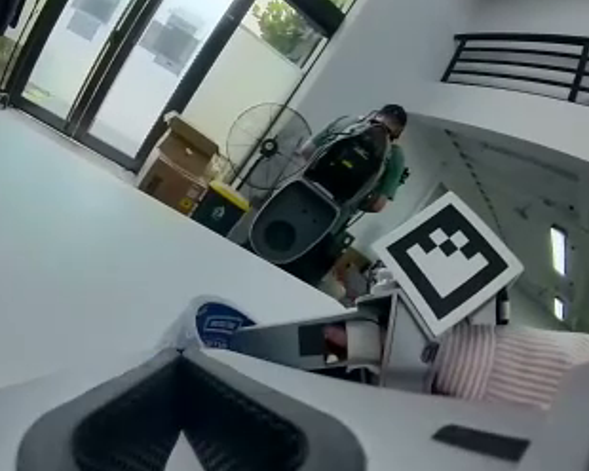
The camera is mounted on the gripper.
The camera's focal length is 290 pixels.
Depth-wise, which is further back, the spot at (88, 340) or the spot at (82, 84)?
spot at (82, 84)
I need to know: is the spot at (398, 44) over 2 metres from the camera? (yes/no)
Yes.
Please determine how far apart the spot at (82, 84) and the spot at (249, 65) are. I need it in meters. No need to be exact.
1.7
